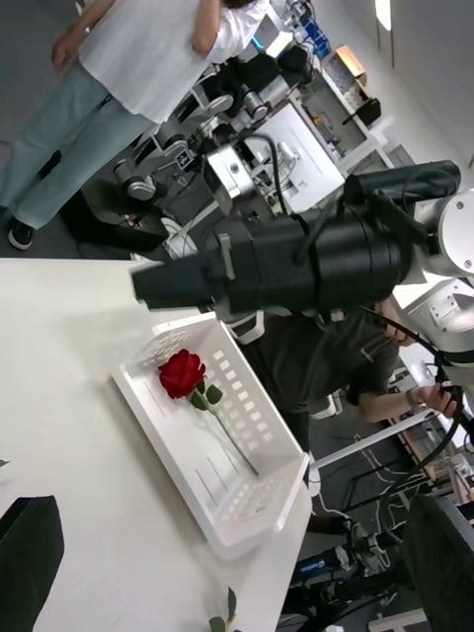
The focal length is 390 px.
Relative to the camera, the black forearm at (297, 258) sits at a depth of 27.8 centimetres.
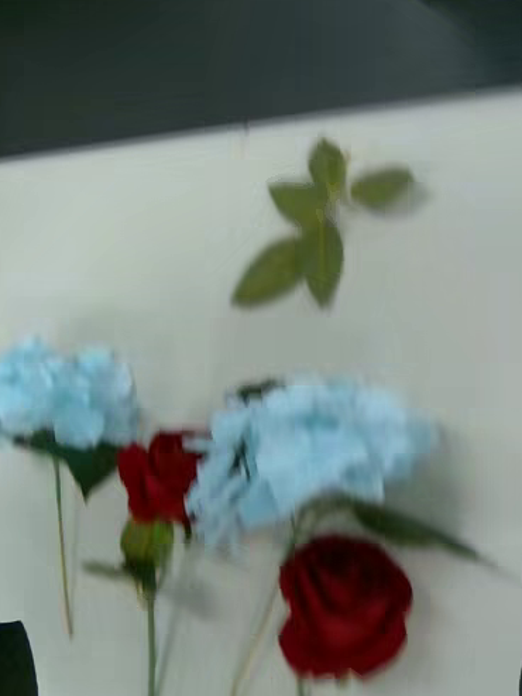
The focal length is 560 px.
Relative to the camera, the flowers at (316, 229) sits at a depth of 40.8 centimetres.
